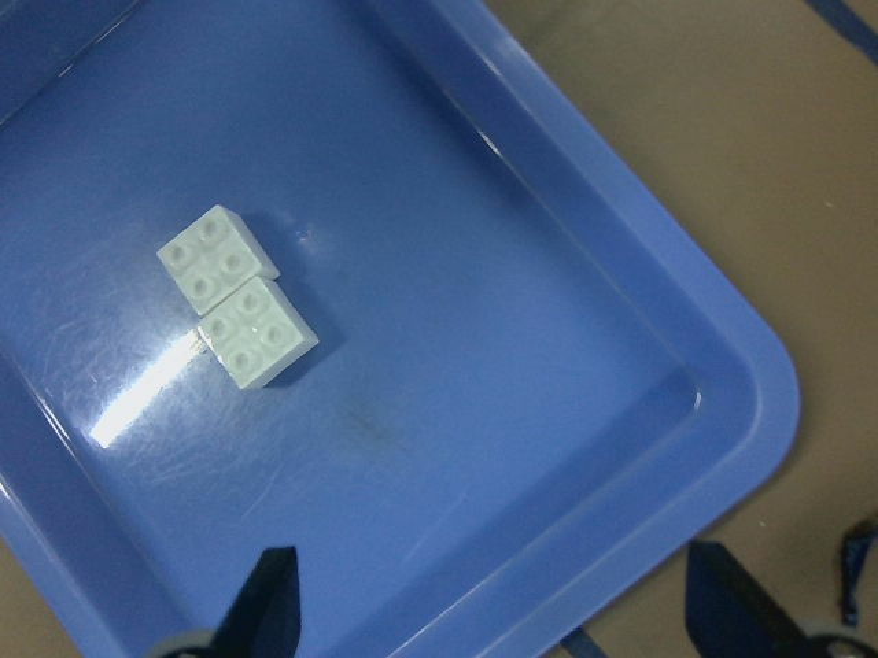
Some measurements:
Determine, in the wrist camera frame, whether the TCP must shift up or down to point straight at the blue tray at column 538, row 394.
Up.

Sideways adjustment for the blue tray?
Right by 1.0 inches.

2 inches forward along the gripper axis — would that still leave it short of the blue tray? (yes/no)
Yes.

